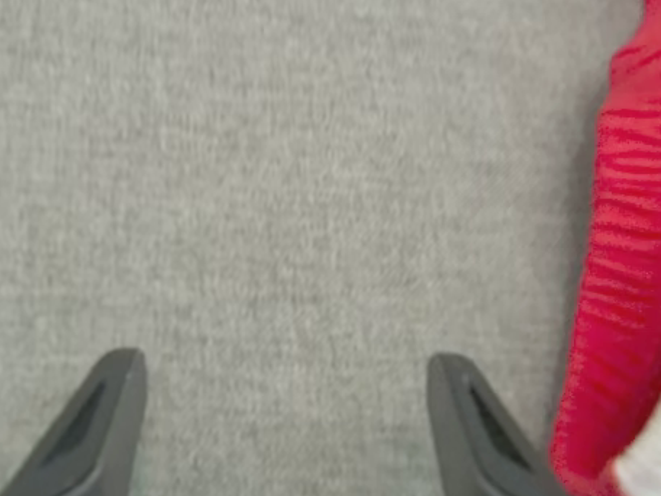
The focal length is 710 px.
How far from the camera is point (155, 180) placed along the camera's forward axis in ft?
0.411

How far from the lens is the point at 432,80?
158 millimetres

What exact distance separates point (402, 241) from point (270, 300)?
2.9cm

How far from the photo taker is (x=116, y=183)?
0.123 metres

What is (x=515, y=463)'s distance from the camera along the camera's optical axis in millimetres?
84

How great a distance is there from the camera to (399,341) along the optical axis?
12.4 cm

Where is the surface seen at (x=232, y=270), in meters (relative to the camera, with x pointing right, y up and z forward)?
(-0.017, -0.004, 0.121)

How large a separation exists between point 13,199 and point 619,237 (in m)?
0.108

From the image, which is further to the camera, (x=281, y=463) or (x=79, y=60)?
(x=79, y=60)

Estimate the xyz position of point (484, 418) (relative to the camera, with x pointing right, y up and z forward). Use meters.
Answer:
(0.020, -0.022, 0.091)

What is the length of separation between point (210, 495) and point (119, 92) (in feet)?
0.250

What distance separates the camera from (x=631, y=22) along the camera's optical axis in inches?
7.45

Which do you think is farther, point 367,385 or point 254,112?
point 254,112

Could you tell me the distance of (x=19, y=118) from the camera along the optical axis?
0.124 meters

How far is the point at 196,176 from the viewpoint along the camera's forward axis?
0.420 feet

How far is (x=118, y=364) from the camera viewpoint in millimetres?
94

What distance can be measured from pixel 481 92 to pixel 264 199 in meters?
0.059

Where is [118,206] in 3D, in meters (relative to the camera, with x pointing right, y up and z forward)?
(-0.037, 0.007, 0.120)

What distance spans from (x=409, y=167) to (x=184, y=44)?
0.167 feet

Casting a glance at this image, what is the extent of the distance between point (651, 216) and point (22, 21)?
123 mm
